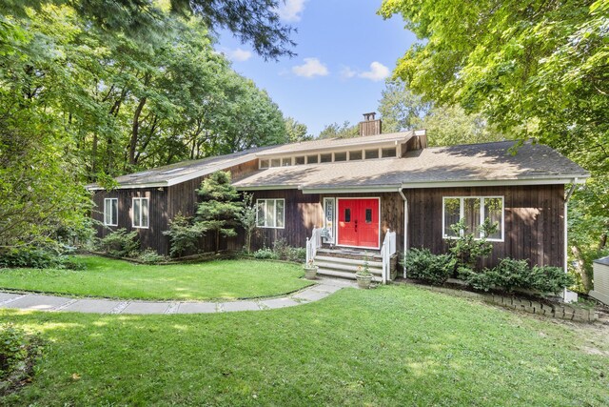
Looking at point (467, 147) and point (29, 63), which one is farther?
point (467, 147)

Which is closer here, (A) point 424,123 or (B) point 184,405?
(B) point 184,405

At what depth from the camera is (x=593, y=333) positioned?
578cm

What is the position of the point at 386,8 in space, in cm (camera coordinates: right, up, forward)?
(287, 681, 991)

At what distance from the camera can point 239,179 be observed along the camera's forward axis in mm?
14211

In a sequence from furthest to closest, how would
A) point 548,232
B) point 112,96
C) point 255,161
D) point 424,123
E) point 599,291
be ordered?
point 424,123, point 112,96, point 255,161, point 599,291, point 548,232

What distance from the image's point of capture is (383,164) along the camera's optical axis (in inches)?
474

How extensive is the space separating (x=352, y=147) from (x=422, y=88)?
3.74 m

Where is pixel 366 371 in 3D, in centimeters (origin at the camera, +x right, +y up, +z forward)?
(78, -210, 357)

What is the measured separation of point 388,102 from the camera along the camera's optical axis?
3100cm

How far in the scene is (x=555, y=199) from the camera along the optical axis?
7453 mm

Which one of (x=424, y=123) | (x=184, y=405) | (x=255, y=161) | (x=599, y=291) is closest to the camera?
(x=184, y=405)

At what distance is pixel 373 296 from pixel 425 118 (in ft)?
83.8

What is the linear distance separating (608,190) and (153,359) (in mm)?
17483

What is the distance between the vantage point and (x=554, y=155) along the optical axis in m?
8.84

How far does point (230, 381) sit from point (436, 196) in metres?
7.99

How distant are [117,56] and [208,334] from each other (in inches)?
697

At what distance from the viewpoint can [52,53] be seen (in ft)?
22.1

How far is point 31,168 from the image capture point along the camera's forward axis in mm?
3779

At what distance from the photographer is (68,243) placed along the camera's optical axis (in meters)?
11.7

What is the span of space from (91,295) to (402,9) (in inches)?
452

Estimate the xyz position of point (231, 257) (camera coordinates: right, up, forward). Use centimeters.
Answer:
(-316, -235, 1232)

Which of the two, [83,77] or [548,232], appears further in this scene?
[83,77]
